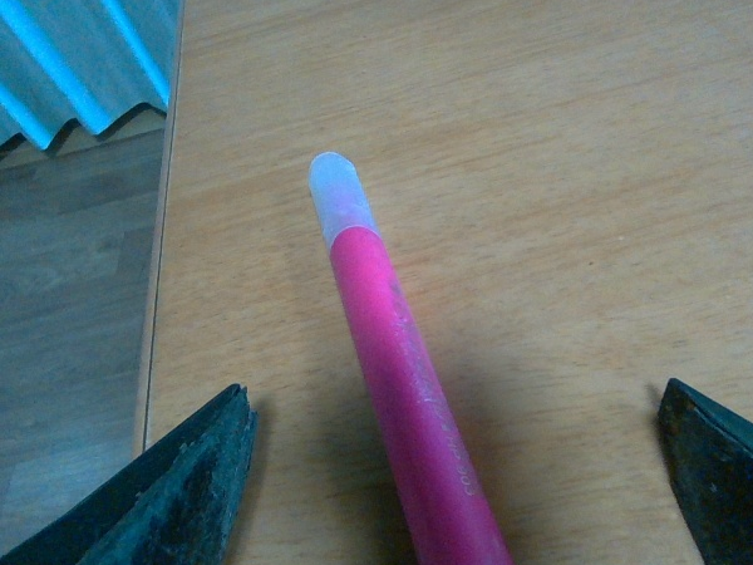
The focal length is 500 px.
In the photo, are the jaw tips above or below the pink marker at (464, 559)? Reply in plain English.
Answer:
In the photo, the jaw tips are above the pink marker at (464, 559).
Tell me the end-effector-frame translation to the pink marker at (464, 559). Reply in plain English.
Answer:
Roughly 0.2 centimeters to the right, 0.8 centimeters down and 2.7 centimeters back.
